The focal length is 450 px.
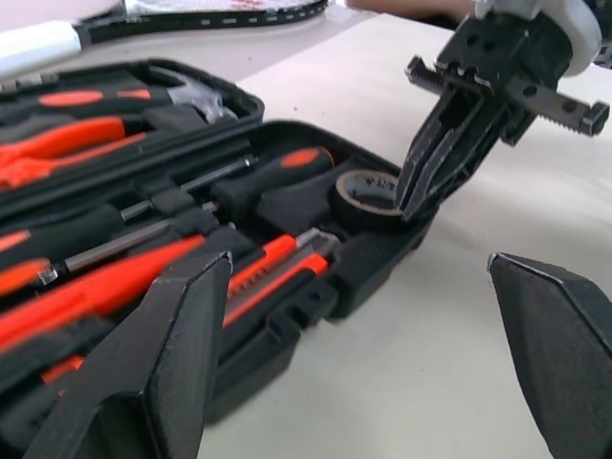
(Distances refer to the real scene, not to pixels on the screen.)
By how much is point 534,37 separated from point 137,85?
0.268 metres

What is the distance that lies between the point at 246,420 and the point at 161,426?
0.411ft

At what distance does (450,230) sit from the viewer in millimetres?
287

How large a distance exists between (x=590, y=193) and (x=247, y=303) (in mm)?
301

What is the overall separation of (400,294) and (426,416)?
0.072m

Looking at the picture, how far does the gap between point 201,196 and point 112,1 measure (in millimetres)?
493

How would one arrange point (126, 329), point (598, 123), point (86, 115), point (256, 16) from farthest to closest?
point (256, 16) > point (86, 115) > point (598, 123) > point (126, 329)

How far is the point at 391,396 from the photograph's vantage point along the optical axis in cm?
18.9

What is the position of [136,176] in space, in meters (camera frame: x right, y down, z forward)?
(-0.090, -0.028, 0.245)

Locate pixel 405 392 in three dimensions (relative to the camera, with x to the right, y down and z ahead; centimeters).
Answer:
(4.3, 7.1, 19.1)

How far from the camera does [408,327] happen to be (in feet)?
0.729

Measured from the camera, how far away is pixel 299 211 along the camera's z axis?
9.87 inches

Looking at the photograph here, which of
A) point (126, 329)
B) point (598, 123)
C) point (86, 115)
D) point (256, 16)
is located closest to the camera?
point (126, 329)

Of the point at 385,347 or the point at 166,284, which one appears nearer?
the point at 166,284

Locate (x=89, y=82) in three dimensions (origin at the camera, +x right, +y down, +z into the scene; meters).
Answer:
(-0.156, -0.106, 0.334)

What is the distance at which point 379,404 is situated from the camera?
0.609ft

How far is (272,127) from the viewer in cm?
31.1

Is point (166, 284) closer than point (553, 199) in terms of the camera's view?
Yes

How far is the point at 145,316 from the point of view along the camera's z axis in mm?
72

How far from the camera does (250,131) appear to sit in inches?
11.69

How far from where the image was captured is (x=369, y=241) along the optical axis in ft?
0.767

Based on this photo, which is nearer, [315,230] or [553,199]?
[315,230]

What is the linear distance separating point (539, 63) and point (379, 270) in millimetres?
123
